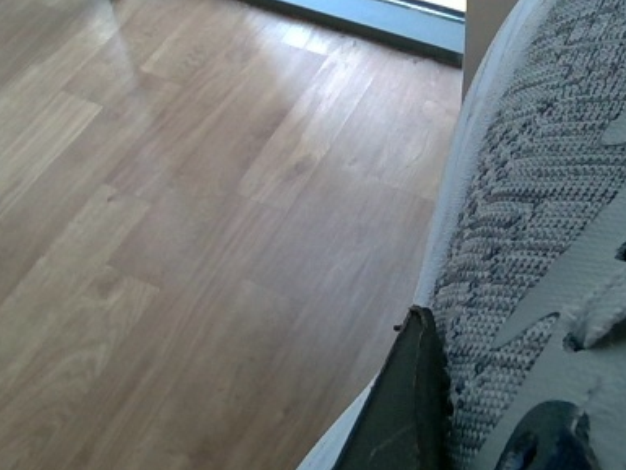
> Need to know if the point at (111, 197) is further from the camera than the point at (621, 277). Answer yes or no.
yes
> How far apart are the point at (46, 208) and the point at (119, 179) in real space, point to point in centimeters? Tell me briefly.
Close to 12.7 cm.
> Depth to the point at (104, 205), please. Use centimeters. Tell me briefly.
Depth: 112.2 cm.
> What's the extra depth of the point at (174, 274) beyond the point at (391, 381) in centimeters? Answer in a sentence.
I'd say 94.1 cm.
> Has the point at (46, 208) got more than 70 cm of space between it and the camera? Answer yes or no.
yes
